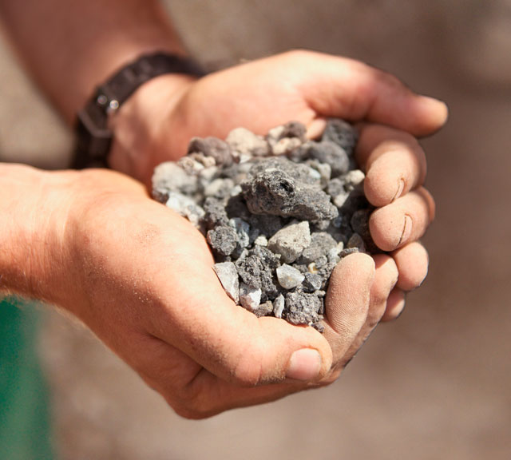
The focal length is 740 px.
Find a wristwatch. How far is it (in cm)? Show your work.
Pixel: (115, 97)
Edges: (72, 166), (168, 54)
Size in the image = √((168 − 72)² + (166 − 54)²) = 148 px
Physical size ≈ 8.5 cm
Distance from the camera = focal length × physical size / size in the image = 740 × 8.5 / 148 = 42.5 cm
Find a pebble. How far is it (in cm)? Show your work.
Pixel: (228, 279)
Edges: (221, 262), (238, 303)
Size in the image = √((238 − 221)² + (303 − 262)²) = 44 px
Physical size ≈ 1.7 cm
Distance from the camera = focal length × physical size / size in the image = 740 × 1.7 / 44 = 28.6 cm
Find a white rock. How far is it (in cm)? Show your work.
Pixel: (247, 142)
Edges: (227, 135), (268, 151)
Size in the image = √((268 − 227)² + (151 − 135)²) = 44 px
Physical size ≈ 2.0 cm
Distance from the camera = focal length × physical size / size in the image = 740 × 2.0 / 44 = 33.6 cm
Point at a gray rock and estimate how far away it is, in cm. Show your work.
Pixel: (287, 197)
Edges: (241, 186), (337, 210)
Size in the image = √((337 − 241)² + (210 − 186)²) = 99 px
Physical size ≈ 4.0 cm
Distance from the camera = focal length × physical size / size in the image = 740 × 4.0 / 99 = 29.9 cm
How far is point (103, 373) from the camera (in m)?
0.57
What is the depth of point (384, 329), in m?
0.55
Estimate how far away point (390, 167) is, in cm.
31.0
